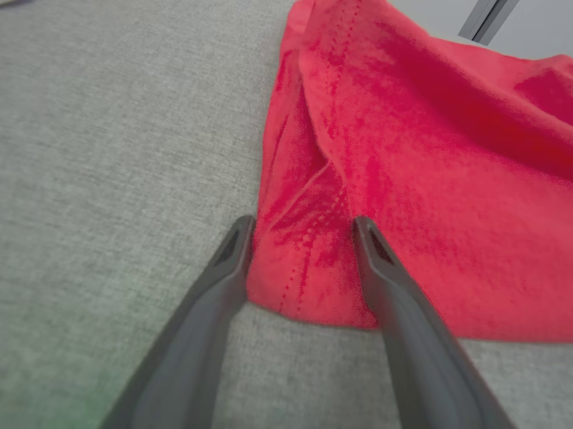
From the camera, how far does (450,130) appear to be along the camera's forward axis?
137mm

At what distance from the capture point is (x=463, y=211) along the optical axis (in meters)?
0.112

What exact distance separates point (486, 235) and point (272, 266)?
0.083 m

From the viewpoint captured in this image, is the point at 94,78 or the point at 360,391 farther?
the point at 94,78

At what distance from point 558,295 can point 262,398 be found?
4.38 inches

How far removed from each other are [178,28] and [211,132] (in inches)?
3.24

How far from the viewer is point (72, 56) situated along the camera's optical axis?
0.133m

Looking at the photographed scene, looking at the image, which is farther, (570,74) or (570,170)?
(570,74)

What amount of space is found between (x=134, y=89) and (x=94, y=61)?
0.027 m

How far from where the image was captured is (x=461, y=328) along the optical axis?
91 mm

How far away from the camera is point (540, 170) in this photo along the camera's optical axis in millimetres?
133

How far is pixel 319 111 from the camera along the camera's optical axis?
125 mm

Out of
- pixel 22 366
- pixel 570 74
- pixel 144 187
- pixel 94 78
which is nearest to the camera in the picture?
pixel 22 366

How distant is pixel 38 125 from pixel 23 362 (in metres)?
0.081

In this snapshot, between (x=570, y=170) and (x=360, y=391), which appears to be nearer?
(x=360, y=391)

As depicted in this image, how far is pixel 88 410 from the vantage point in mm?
72

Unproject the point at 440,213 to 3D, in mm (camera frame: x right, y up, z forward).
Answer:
(61, 0, 111)

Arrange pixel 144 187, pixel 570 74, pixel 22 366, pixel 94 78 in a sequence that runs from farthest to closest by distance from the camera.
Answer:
pixel 570 74, pixel 94 78, pixel 144 187, pixel 22 366

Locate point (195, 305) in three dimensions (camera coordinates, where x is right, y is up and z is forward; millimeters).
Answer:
(-21, -21, 71)

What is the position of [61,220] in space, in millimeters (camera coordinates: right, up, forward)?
(-68, -2, 93)

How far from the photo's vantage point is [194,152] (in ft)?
0.372

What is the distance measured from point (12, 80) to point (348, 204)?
14.3cm

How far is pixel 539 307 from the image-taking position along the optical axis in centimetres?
9.7
